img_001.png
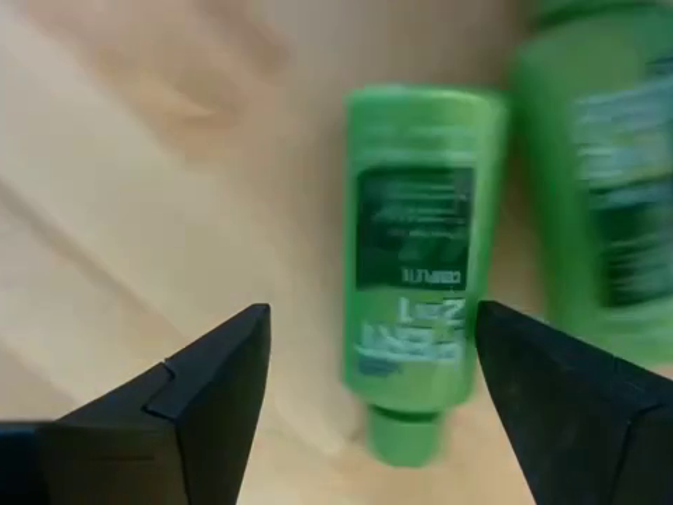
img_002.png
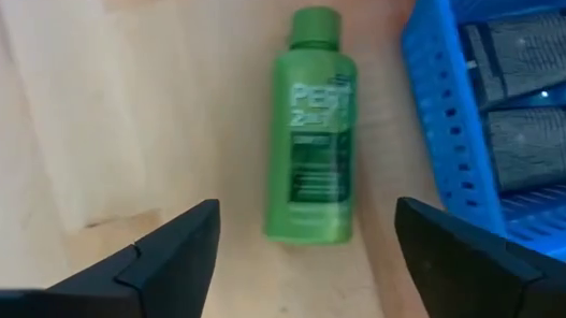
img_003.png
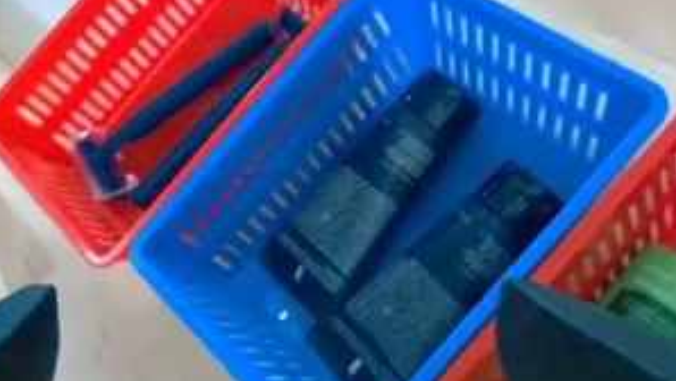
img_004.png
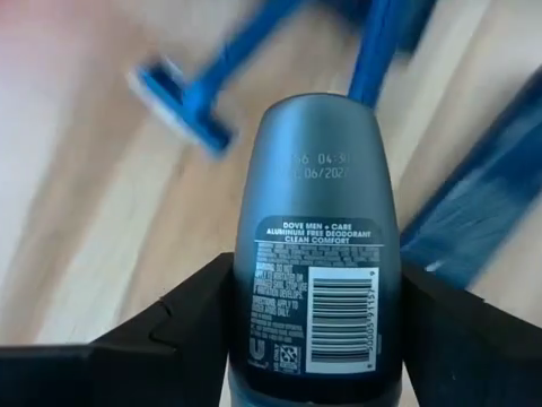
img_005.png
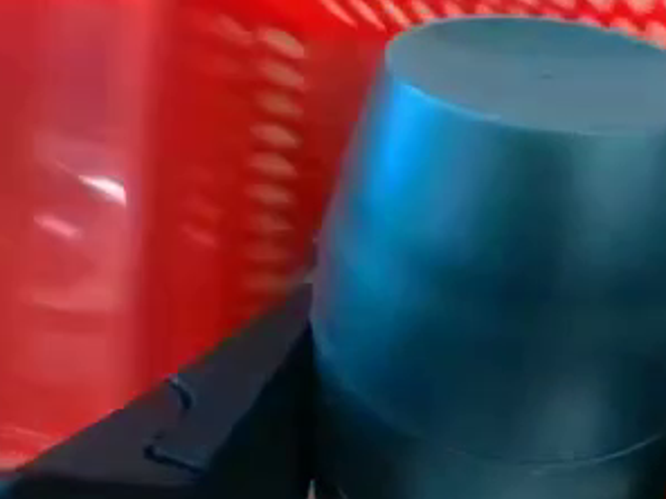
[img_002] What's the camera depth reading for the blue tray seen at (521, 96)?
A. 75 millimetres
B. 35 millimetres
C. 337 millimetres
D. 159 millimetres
D.

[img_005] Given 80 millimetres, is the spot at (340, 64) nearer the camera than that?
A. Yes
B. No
B.

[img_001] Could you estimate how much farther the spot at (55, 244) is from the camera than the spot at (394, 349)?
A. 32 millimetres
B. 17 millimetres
A.

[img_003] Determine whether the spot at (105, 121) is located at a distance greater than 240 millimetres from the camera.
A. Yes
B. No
A.

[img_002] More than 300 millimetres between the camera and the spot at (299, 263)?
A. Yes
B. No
B.

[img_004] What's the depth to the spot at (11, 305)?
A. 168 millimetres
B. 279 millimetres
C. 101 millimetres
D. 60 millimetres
A.

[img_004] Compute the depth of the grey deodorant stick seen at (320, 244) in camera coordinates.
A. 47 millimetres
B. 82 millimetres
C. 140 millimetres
B.

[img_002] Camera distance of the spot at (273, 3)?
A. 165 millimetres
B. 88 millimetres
A.

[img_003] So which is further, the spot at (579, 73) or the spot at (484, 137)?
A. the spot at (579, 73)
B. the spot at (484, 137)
B.

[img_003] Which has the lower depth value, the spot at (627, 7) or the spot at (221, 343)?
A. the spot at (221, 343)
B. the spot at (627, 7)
A.

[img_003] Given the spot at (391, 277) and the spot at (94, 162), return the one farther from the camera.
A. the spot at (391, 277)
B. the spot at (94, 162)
B.

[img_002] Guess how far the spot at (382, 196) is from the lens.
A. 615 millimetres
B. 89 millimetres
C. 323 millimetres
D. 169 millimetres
D.

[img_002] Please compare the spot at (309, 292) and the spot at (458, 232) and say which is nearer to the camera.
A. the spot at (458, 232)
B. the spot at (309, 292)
A.

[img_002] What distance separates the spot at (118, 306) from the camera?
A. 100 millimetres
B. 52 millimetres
B.

